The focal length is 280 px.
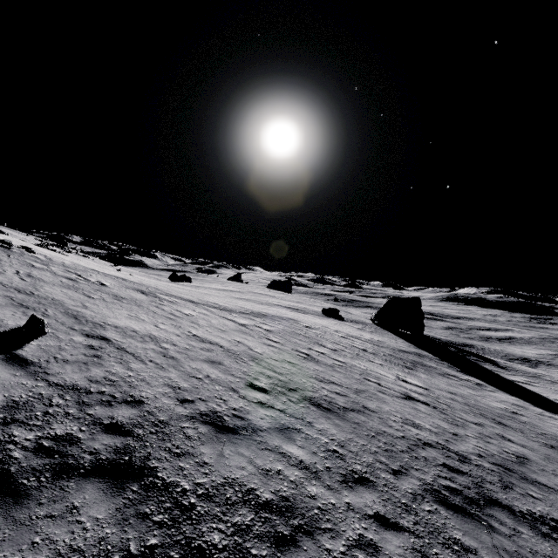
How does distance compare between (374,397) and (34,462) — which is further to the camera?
(374,397)

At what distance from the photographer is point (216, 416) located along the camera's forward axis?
743cm

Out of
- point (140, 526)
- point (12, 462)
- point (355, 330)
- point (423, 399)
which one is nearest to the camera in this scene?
point (140, 526)

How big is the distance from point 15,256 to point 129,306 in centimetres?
823

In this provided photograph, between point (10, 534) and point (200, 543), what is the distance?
249 cm

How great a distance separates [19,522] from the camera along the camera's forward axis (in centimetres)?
383

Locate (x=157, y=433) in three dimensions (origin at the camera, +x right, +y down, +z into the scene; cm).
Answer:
(-270, 344, 620)

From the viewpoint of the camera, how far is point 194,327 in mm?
14633

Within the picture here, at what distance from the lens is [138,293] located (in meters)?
18.5

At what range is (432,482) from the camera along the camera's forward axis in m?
7.41

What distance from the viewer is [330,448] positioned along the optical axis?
297 inches

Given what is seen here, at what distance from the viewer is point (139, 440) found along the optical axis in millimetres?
5848

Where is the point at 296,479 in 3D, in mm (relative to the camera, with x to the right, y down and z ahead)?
(384, 4313, 5988)

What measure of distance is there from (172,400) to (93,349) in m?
3.56

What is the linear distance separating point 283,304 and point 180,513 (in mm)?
42006

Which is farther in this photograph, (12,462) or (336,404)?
(336,404)

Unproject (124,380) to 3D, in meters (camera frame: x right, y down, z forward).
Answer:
(-4.32, 2.84, 7.79)

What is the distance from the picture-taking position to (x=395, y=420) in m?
10.5

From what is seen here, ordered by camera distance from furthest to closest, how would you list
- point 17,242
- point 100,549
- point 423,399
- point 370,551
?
point 17,242 > point 423,399 > point 370,551 > point 100,549

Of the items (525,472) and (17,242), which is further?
(17,242)

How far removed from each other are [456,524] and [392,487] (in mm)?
1361

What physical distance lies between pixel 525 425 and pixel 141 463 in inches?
758

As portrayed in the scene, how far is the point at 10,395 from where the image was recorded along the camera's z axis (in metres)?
5.94
